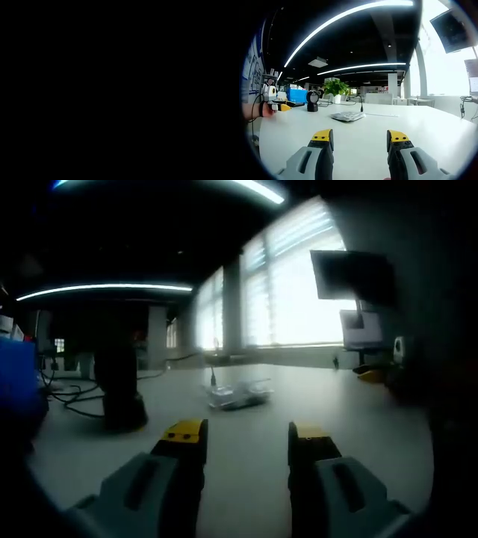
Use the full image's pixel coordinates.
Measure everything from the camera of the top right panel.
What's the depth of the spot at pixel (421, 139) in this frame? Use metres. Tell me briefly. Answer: 0.16 m from the camera.
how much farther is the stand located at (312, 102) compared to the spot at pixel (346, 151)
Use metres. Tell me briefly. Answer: By about 0.30 m.
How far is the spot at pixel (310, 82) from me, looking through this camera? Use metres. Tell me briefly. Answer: Close to 4.99 m.
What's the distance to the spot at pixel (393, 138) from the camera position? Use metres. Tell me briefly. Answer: Around 0.08 m.
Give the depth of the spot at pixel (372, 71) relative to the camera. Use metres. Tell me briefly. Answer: Roughly 4.79 m.
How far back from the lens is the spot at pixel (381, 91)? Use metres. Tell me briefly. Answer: Roughly 5.01 m from the viewpoint.
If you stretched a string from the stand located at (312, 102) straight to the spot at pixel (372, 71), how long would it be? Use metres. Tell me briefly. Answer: Estimated: 4.65 m.
